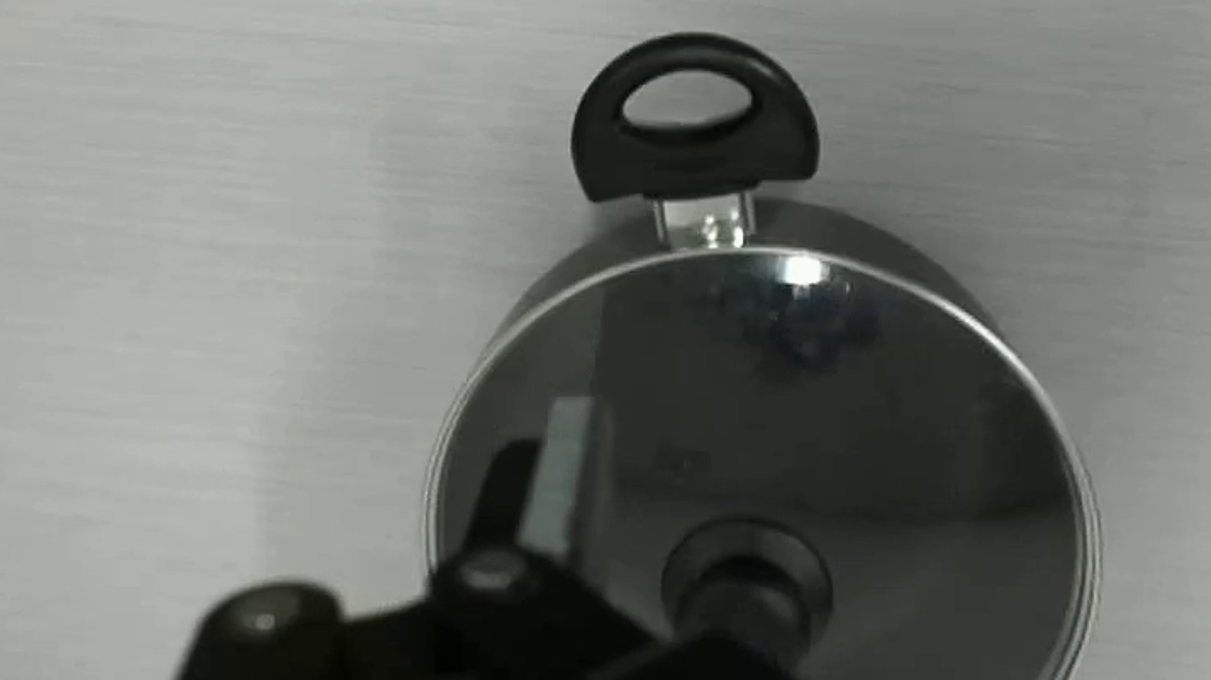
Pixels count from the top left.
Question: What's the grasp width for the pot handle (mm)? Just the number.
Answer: 54

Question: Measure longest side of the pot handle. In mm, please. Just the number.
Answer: 78

